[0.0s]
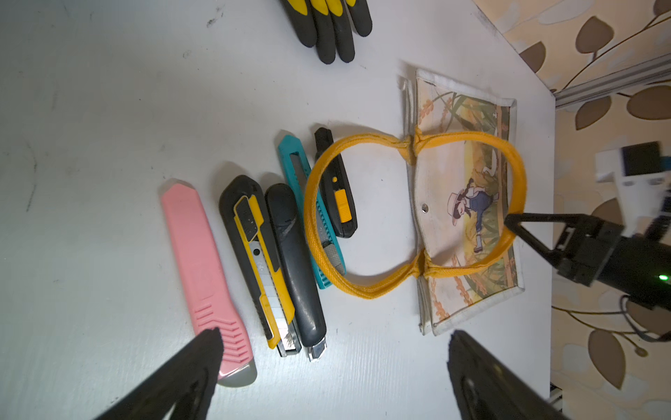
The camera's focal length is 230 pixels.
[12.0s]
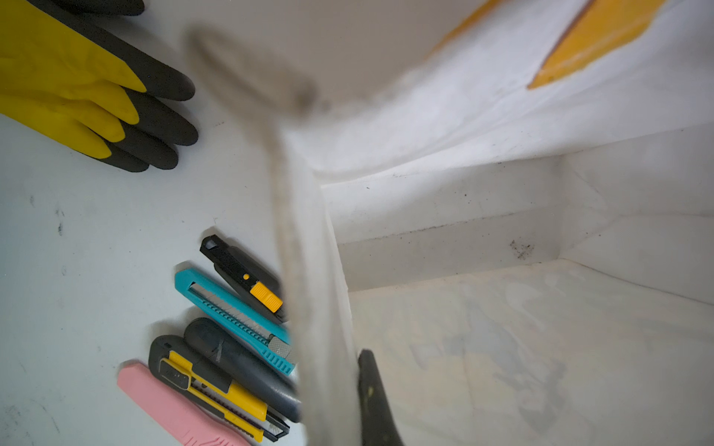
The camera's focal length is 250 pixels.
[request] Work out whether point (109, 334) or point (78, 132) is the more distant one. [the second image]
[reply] Point (109, 334)
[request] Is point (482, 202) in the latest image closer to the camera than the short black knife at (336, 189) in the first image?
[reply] No
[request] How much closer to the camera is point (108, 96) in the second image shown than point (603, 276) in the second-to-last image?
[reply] 0.07 metres
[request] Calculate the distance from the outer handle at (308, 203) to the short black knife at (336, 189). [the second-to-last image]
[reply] About 0.04 metres
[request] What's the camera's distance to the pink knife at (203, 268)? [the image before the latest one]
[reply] About 0.18 metres
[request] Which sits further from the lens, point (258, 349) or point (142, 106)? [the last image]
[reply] Point (258, 349)
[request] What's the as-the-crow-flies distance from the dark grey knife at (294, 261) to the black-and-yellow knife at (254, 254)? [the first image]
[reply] About 0.04 metres
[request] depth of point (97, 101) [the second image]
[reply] About 0.20 metres
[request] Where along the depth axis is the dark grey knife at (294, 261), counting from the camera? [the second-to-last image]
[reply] About 0.21 metres
